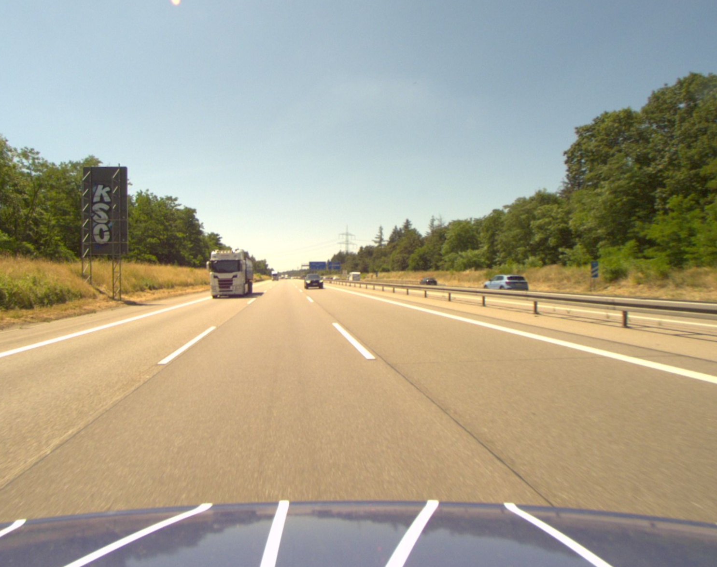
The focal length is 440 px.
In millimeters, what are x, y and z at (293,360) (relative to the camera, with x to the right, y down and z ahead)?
(-1360, 1511, 8497)

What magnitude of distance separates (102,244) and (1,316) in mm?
13688

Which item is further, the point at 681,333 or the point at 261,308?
the point at 261,308

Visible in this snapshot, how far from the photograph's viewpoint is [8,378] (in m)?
6.79

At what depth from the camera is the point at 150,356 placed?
347 inches

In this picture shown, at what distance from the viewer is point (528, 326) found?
43.9ft

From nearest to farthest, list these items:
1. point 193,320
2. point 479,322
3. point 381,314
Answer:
point 479,322 → point 193,320 → point 381,314

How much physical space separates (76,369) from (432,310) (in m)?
14.0

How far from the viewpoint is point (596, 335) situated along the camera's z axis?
1157cm

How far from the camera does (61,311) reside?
1824 centimetres

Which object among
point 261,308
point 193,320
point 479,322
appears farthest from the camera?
point 261,308

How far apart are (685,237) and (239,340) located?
40098mm

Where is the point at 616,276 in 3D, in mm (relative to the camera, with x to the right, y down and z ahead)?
(22005, -578, 43550)

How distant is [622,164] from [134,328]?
55.6 metres

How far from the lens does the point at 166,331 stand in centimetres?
1299

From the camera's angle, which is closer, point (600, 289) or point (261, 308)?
point (261, 308)

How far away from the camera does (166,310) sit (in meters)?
21.3

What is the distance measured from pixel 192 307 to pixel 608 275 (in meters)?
37.3

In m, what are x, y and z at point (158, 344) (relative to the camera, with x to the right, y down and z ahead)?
(-5.17, 1.56, 10.47)

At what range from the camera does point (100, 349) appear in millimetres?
9589

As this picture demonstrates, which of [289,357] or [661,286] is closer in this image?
[289,357]

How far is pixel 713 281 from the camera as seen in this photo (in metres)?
34.7

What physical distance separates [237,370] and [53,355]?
484 cm
